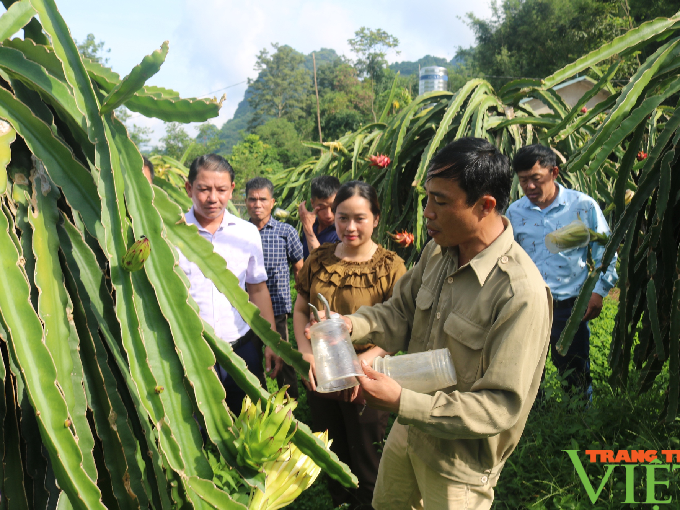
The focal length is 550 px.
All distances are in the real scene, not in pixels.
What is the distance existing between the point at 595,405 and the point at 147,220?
2868mm

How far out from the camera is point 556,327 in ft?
11.9

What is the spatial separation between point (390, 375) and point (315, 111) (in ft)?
168

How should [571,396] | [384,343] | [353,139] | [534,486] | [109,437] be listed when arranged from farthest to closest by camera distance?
1. [353,139]
2. [571,396]
3. [534,486]
4. [384,343]
5. [109,437]

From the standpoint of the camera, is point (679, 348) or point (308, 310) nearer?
point (679, 348)

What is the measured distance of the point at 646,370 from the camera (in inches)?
107

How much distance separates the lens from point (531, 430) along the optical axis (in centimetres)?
302

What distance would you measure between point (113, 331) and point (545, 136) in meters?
3.67

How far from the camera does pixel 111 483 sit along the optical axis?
1.09 metres

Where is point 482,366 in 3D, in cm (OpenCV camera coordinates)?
(45, 35, 173)

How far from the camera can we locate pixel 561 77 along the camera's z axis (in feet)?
8.28

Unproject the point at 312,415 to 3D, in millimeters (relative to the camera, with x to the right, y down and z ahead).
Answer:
(-152, 872, 2969)

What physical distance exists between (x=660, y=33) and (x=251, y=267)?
2.30 metres

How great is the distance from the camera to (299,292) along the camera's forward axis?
9.87 feet

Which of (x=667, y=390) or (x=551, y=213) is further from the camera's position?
(x=551, y=213)

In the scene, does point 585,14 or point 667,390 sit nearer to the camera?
point 667,390

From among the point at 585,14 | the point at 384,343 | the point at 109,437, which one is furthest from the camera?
the point at 585,14

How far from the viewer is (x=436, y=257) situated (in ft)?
6.97

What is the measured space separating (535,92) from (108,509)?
4633 millimetres

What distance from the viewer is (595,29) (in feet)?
91.2

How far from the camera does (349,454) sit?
287 centimetres

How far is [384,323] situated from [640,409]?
70.8 inches

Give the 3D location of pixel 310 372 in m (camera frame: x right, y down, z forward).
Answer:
(-0.12, 0.47, 2.18)
